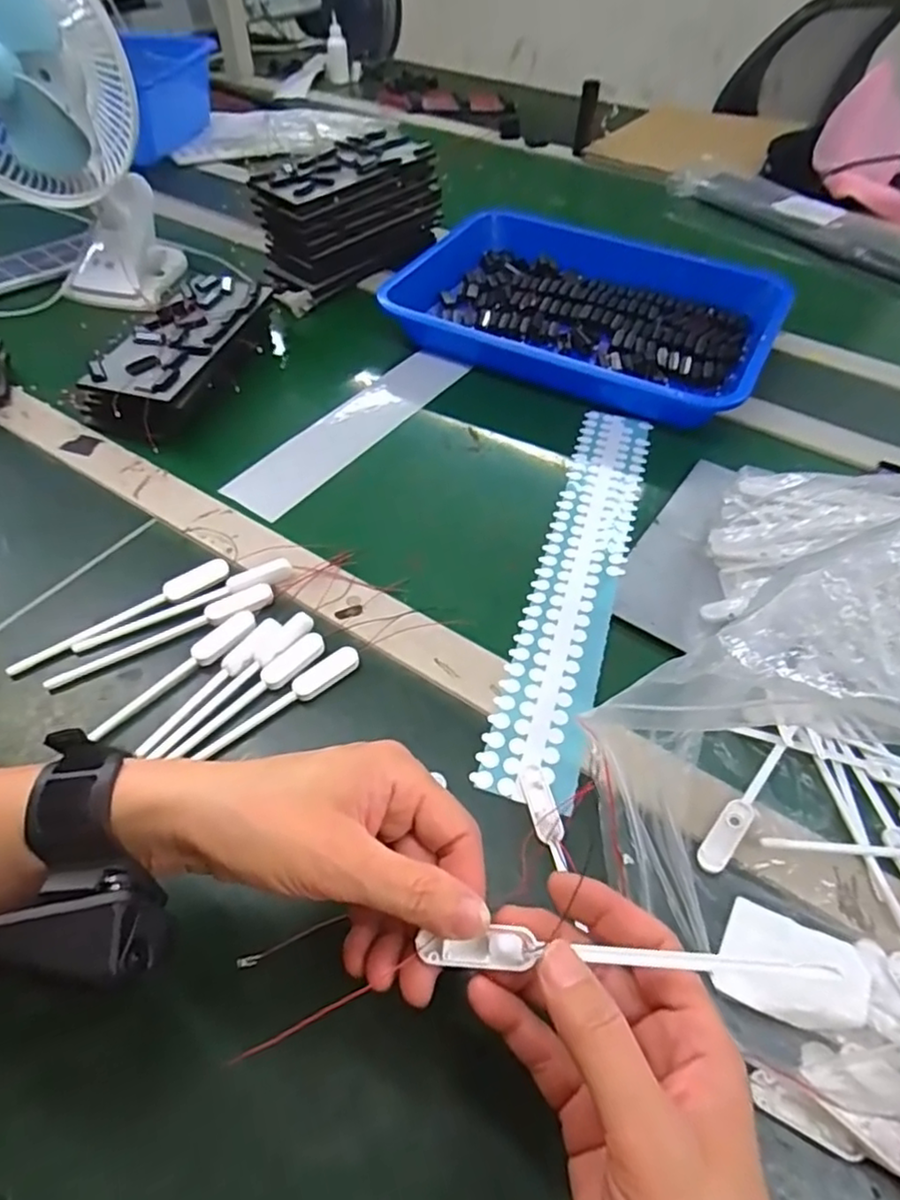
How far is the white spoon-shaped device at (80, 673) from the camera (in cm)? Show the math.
Opposite edges: (43, 686), (273, 591)
Actual span ~ 16.1 cm
Span in the image = sqrt((273 - 43)**2 + (686 - 591)**2) = 249 px
Focal length ~ 650 px
Depth = focal length * actual span / span in the image = 650 * 16.1 / 249 = 42.0 cm
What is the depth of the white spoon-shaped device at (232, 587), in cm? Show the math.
Opposite edges: (71, 651), (292, 565)
Actual span ~ 15.9 cm
Span in the image = sqrt((292 - 71)**2 + (651 - 565)**2) = 237 px
Depth = focal length * actual span / span in the image = 650 * 15.9 / 237 = 43.6 cm
